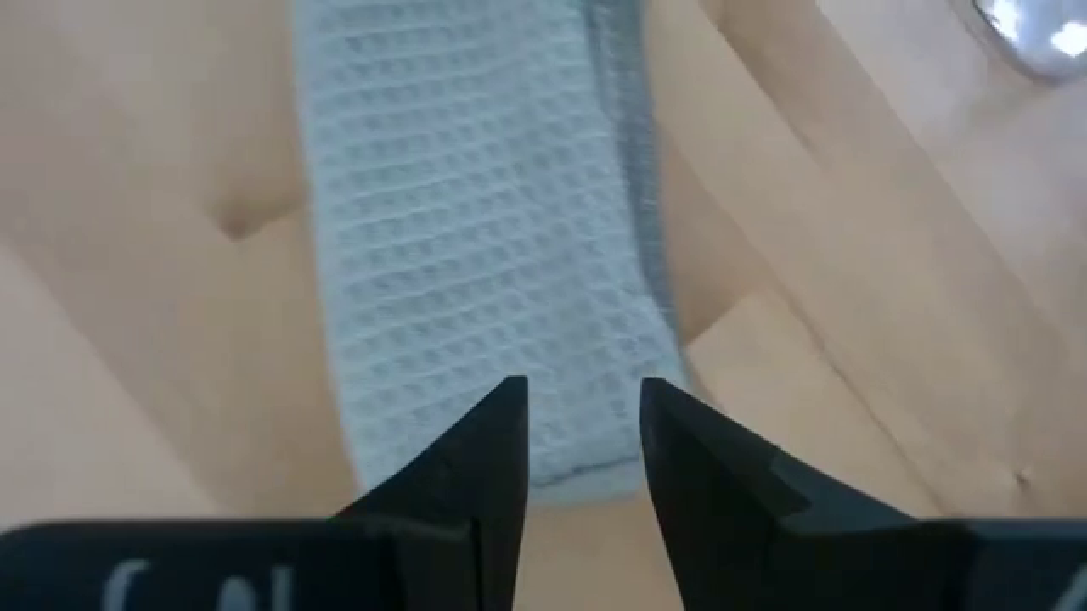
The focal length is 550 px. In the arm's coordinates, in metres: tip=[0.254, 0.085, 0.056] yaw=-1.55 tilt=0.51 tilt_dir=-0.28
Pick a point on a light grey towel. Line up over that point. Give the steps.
Light grey towel: at (473, 100)
Going straight down, the gripper lands at: (550, 391)
Error right in the picture ≈ -0.025 m
Error up in the picture ≈ 0.089 m
Picture right, in the arm's axes = (cos(yaw), sin(yaw)) = (cos(-1.55), sin(-1.55)) = (0.021, -1.000)
Picture up, in the arm's axes = (-sin(yaw), cos(yaw)) = (1.000, 0.021)
Move = error right × picture right + error up × picture up = -0.025 × (0.021, -1.000) + 0.089 × (1.000, 0.021) = (0.088, 0.027) m
Goal = tip + move = (0.254, 0.085) + (0.088, 0.027) = (0.342, 0.112) m
Distance to move = √(0.088² + 0.027²) = 0.092 m
Lined up before moving (within 0.02 m)? 0.092 ≥ 0.02, so no
